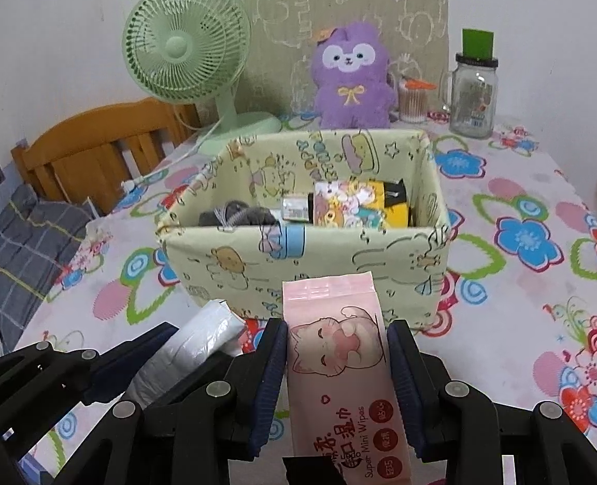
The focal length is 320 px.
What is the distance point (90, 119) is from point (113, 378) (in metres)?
0.896

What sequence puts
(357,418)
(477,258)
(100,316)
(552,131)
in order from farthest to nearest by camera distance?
(552,131) → (100,316) → (477,258) → (357,418)

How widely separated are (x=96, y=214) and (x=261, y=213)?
951 mm

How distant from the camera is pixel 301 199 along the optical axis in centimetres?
28.2

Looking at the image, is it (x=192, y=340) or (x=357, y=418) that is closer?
(x=357, y=418)

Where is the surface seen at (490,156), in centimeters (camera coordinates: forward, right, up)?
(40.2, 28.3, 13.1)

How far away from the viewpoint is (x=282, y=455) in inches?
6.79

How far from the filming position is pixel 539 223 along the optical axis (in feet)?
0.925

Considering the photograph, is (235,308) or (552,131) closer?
(235,308)

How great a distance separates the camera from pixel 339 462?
91 mm

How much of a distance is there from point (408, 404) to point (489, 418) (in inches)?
0.98

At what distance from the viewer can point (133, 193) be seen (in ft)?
1.640

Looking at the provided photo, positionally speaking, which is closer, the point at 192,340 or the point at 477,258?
the point at 192,340

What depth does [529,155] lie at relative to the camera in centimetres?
39.4

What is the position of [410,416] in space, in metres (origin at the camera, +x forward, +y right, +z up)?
(0.074, 0.029, -0.048)

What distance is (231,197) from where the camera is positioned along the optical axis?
302 millimetres

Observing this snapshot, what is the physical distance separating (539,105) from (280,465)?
0.735m

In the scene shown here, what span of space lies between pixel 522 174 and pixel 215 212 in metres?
0.398

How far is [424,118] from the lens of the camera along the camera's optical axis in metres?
0.524

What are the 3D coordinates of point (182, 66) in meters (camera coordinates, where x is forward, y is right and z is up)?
(0.404, -0.180, 0.261)

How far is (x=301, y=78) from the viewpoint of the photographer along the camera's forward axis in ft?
1.954

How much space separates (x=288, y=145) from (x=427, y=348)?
0.726 feet

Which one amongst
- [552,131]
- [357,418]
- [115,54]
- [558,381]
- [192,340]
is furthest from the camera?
[115,54]
